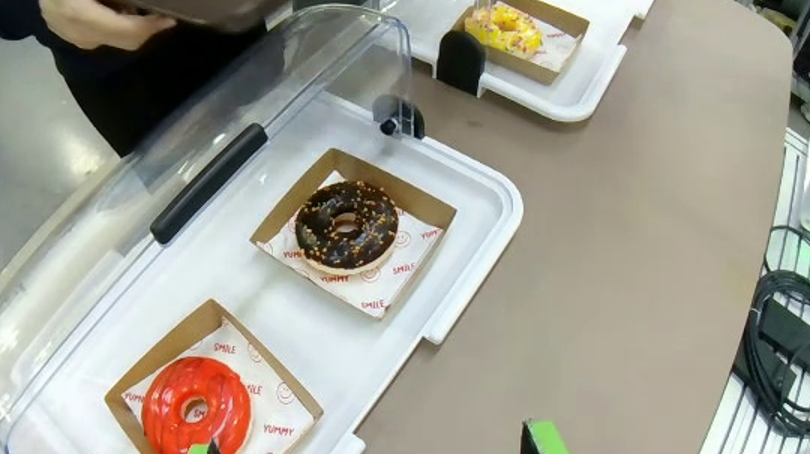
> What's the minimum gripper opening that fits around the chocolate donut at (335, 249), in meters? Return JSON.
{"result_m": 0.090}
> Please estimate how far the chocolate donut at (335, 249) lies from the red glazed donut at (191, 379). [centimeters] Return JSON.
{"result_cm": 16.6}
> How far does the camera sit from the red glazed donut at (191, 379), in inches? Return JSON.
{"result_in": 16.6}
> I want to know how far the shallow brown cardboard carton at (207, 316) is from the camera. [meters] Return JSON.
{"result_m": 0.455}
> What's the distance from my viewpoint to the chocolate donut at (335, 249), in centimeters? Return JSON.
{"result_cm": 47.3}
